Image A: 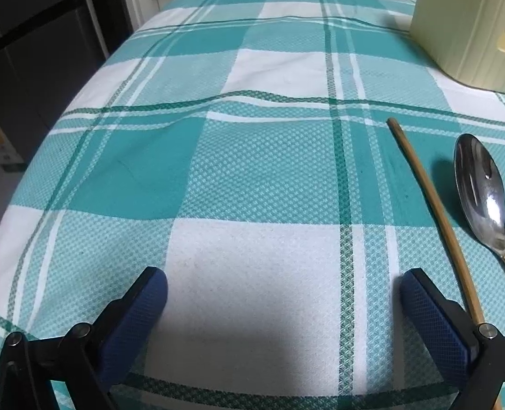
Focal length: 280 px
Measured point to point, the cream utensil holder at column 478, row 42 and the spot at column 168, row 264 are 277 mm apart.
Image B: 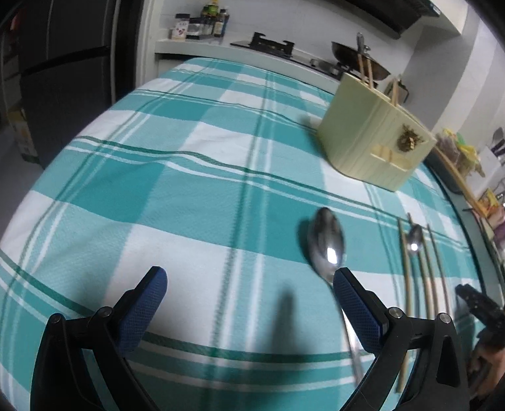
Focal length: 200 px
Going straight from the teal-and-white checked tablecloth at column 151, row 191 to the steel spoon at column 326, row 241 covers 155 mm.
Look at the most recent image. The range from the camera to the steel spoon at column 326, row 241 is 157 mm.
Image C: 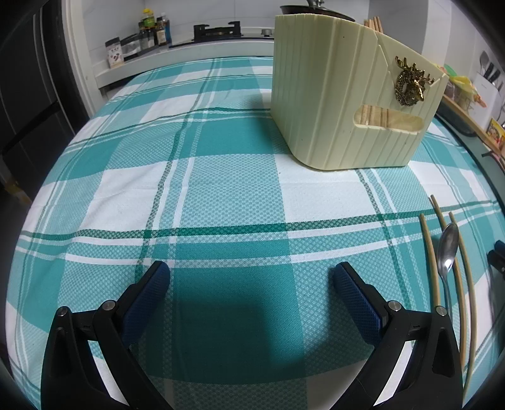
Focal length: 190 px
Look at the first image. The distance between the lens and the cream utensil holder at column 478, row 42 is 144 mm.
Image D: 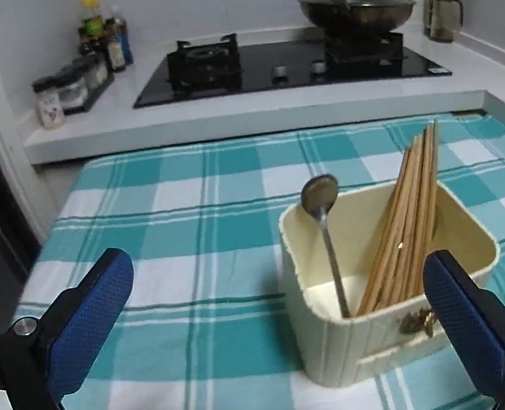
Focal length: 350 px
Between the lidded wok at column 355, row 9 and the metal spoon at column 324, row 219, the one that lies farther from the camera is the lidded wok.
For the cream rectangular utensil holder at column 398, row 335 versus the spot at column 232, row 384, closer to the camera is the cream rectangular utensil holder at column 398, row 335.
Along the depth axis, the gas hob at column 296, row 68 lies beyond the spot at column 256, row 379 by 484 mm.
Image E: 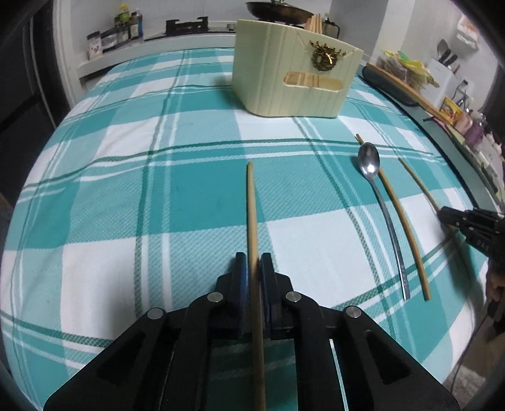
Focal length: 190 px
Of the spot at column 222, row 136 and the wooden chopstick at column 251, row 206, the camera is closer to the wooden chopstick at column 251, row 206.
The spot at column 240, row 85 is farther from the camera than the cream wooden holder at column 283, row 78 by 42 mm.
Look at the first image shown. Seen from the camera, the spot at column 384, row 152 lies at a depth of 143 mm.
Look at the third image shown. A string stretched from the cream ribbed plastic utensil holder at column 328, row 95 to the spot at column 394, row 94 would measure 56 mm.
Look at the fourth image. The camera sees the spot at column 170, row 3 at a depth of 975 mm.
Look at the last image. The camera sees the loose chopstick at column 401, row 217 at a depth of 164 mm.
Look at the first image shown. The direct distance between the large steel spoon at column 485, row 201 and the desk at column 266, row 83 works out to 161 mm.
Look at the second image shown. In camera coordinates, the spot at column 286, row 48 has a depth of 678 mm.
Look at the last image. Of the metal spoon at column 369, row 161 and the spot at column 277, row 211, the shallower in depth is the spot at column 277, row 211.
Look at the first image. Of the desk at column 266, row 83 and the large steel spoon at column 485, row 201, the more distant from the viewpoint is the desk.
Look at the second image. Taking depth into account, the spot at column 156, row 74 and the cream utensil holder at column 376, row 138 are 727 mm apart.
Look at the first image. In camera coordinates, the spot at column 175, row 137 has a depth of 162 mm.
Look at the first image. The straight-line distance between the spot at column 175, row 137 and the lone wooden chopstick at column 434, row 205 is 151 mm.
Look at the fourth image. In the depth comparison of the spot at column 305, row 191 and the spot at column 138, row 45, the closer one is the spot at column 305, row 191.
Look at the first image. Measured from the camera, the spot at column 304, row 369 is 90 mm away.
